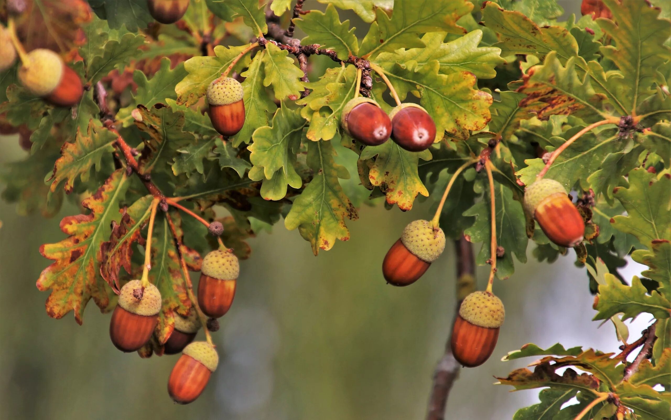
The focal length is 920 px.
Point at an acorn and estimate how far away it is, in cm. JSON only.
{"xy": [477, 328], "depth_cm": 31.2}
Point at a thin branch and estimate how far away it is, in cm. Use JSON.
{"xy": [641, 353], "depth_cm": 31.8}
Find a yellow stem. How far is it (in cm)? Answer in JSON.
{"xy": [494, 225], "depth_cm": 31.5}
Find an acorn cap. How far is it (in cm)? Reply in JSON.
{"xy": [42, 71], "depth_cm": 28.8}
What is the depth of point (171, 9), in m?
0.337
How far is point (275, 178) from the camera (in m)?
0.310
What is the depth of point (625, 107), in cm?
31.5
